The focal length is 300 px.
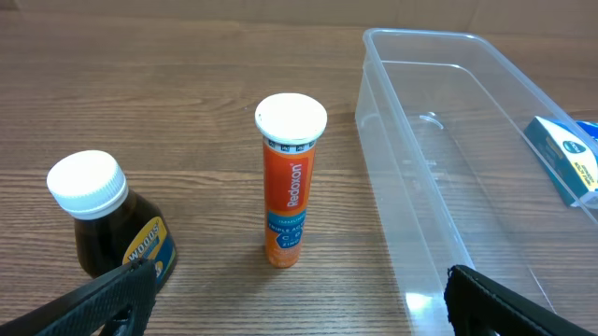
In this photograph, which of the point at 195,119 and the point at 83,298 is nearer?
the point at 83,298

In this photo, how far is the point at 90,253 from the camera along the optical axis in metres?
0.161

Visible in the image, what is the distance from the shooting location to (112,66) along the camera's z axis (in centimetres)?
41.5

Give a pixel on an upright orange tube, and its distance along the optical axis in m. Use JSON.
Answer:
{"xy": [291, 177], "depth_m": 0.151}

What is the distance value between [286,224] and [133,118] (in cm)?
25.9

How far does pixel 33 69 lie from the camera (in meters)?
0.398

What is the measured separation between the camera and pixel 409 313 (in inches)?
8.46

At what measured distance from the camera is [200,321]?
0.666 feet

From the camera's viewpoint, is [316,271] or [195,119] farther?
[195,119]

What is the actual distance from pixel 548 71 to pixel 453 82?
29.5 centimetres

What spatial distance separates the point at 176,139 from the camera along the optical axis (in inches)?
12.73

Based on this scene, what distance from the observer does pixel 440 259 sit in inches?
6.66

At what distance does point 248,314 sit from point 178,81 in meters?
0.315

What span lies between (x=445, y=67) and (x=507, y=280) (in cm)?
21.6

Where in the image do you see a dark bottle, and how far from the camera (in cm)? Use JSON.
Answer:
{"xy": [103, 219], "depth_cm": 14.9}

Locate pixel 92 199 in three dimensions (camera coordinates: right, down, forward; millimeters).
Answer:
(-94, 14, 137)

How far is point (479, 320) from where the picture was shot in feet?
0.259

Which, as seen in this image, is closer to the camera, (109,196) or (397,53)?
(109,196)

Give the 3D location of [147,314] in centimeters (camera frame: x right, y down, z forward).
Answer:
(-4.6, 4.4, 9.1)
